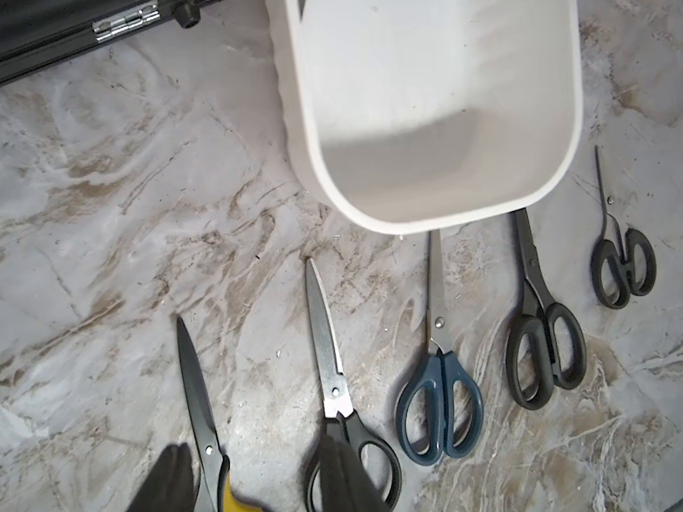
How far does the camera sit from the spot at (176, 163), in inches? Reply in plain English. Along the camera's viewing axis, the spot at (176, 163) is 8.9 inches out.
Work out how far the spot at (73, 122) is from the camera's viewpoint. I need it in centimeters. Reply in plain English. In this image, the depth of the spot at (73, 122) is roughly 20.1 centimeters.
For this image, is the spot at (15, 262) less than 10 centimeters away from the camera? no
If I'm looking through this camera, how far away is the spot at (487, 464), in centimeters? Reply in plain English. In this image, the depth of the spot at (487, 464) is roughly 35.0 centimeters.
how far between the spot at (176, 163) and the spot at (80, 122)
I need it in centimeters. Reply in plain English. The spot at (176, 163) and the spot at (80, 122) sit about 5.4 centimeters from each other.
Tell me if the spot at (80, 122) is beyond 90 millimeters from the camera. yes
